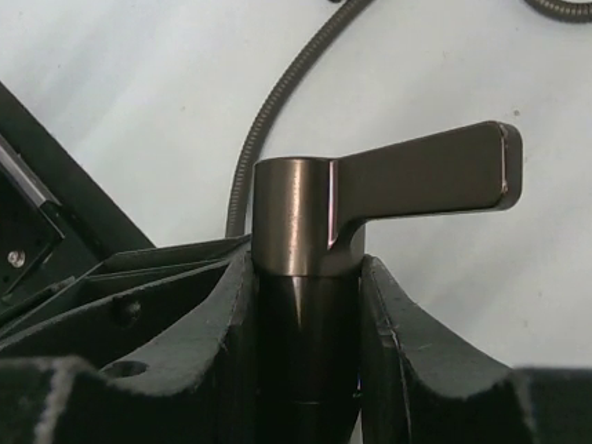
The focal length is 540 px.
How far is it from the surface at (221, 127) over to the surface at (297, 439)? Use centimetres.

34.2 centimetres

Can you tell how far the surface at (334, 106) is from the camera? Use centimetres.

41.5 centimetres

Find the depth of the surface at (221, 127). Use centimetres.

44.2 centimetres

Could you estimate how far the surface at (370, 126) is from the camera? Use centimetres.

40.2 centimetres

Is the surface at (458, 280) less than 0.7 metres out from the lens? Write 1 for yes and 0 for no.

1

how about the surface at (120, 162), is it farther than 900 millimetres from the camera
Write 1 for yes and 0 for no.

0

